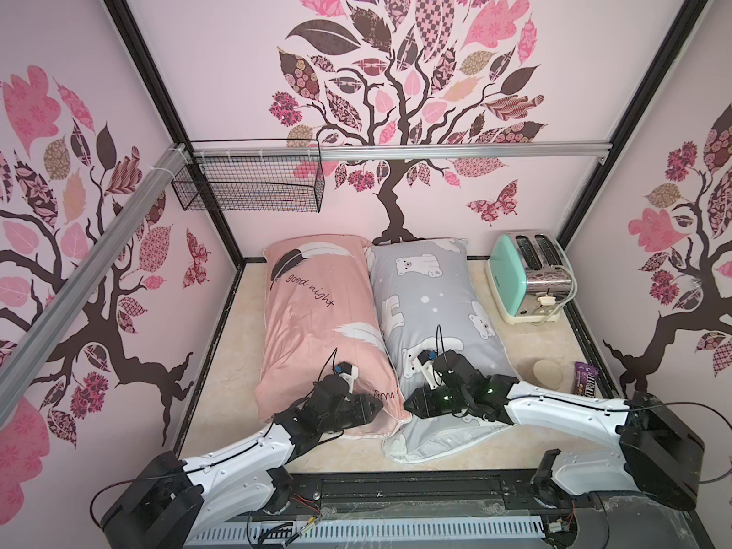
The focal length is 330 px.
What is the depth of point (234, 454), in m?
0.506
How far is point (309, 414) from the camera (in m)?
0.658
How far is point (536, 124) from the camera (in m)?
0.918
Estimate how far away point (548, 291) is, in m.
0.946
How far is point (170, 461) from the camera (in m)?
0.449
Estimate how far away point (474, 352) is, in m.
0.827
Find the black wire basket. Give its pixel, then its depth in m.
(274, 177), 0.980 m
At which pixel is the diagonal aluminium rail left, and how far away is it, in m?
(174, 161), 0.846 m
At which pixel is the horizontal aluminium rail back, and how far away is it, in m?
(262, 151), 0.927 m
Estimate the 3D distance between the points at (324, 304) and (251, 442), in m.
0.434
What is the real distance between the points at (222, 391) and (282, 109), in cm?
77.7
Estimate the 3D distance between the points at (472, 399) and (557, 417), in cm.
15.5
